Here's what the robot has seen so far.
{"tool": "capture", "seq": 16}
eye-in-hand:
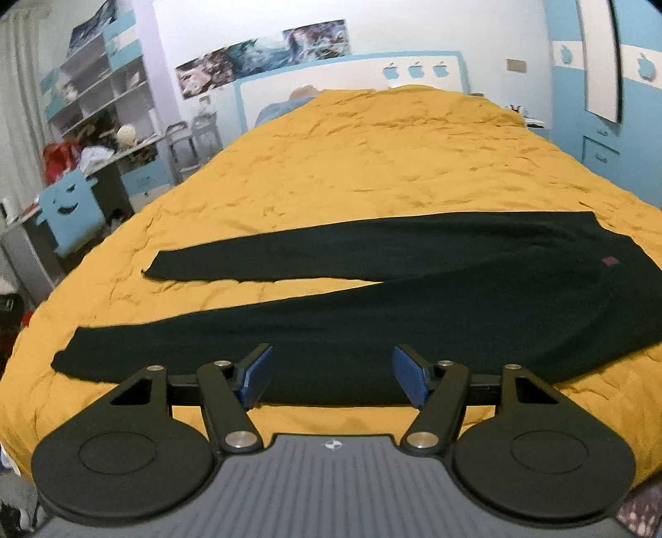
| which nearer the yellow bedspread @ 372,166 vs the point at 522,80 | The yellow bedspread @ 372,166. |
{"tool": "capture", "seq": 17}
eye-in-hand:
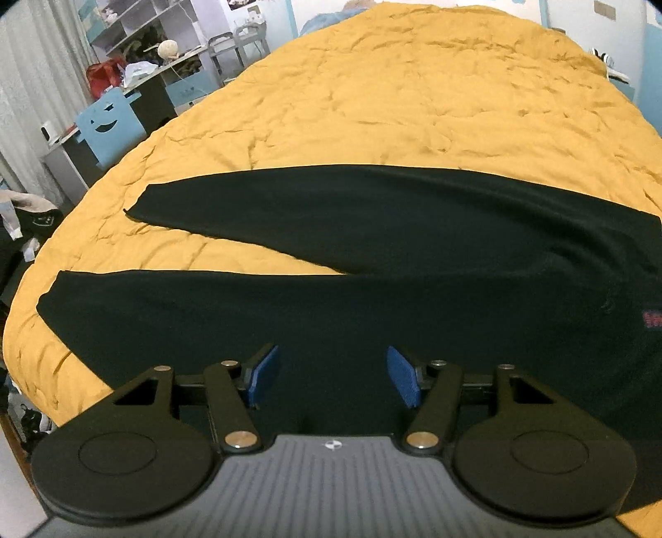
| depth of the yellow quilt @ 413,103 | 0.56m. |
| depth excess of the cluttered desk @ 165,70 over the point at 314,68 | 0.54m. |
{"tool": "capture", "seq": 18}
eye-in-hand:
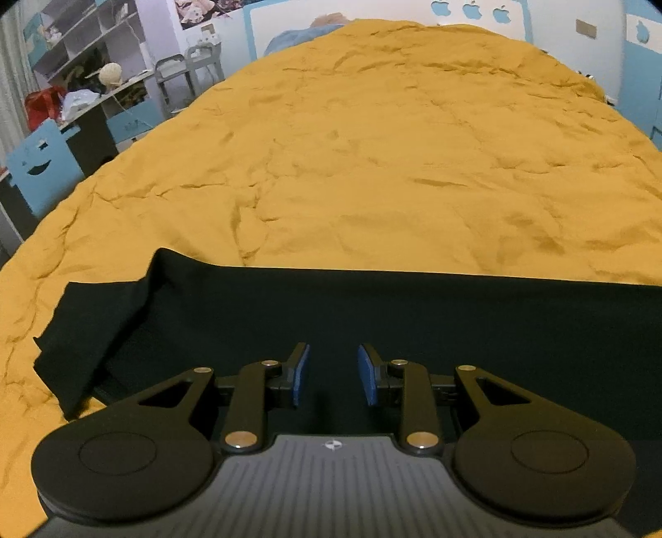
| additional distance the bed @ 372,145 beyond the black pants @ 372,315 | 0.21m. |
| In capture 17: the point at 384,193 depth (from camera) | 0.37m. |
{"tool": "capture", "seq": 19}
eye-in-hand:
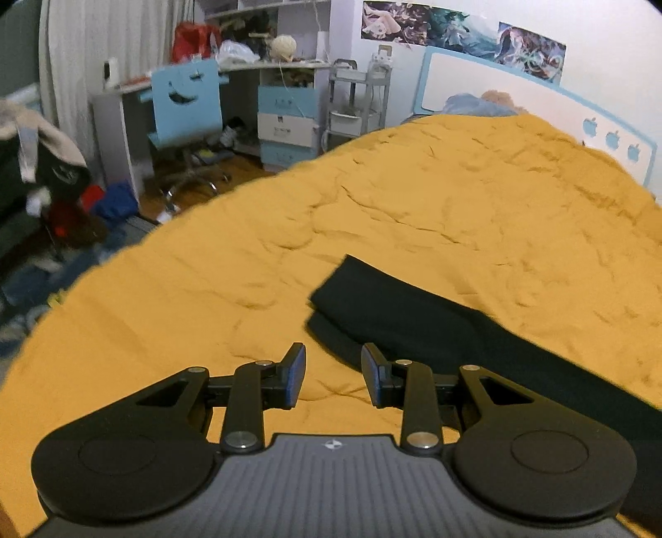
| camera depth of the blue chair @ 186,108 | 1.20m. |
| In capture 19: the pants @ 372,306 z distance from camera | 0.37m. |
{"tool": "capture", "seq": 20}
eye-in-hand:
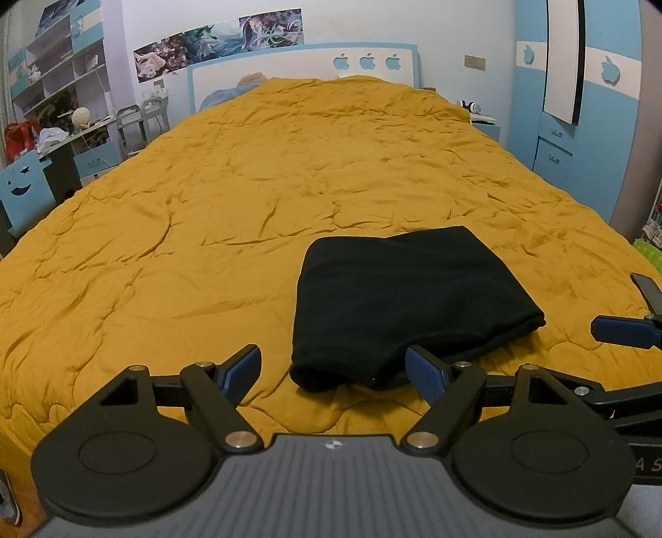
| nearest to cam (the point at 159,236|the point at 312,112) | The point at 159,236. |
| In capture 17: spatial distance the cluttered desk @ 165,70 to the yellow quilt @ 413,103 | 1.77m. |
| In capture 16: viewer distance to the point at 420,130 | 1.14m. |
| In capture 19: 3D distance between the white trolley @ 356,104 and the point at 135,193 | 1.36m. |
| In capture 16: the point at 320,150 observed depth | 1.11m. |
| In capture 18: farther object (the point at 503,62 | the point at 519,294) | The point at 503,62. |
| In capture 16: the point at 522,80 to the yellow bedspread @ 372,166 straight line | 1.79m. |
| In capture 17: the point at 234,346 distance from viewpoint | 0.24m. |
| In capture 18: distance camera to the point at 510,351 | 0.18m. |
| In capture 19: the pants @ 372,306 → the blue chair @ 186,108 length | 1.40m. |
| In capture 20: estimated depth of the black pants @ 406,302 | 0.26m. |
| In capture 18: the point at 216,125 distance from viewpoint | 0.56m. |
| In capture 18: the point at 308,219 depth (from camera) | 0.32m. |
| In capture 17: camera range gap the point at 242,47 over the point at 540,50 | 0.67m. |
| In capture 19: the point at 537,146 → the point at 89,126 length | 2.34m. |
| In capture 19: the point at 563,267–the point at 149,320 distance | 0.70m. |
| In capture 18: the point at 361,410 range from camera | 0.17m. |
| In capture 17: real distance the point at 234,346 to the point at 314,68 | 1.00m. |
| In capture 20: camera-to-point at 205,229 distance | 0.53m. |
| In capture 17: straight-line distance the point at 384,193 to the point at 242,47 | 1.75m. |
